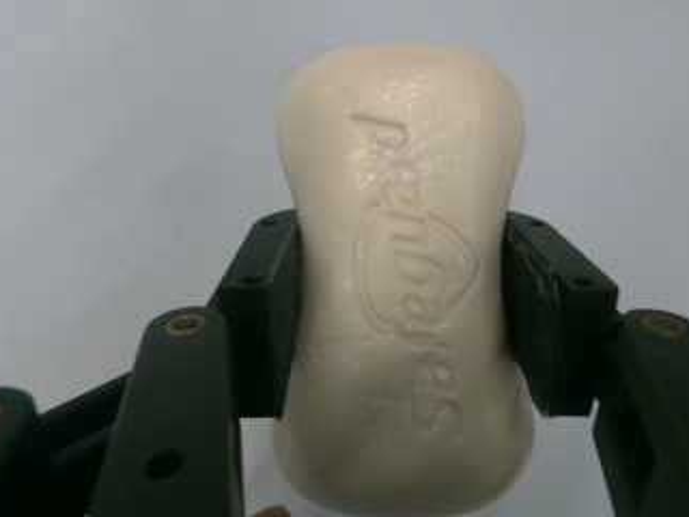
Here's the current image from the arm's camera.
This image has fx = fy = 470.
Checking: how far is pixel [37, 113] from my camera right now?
approx. 16.2 cm
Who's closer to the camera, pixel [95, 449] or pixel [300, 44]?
pixel [95, 449]
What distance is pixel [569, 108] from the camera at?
approx. 16.2 cm
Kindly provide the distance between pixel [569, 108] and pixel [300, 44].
approx. 9.8 cm
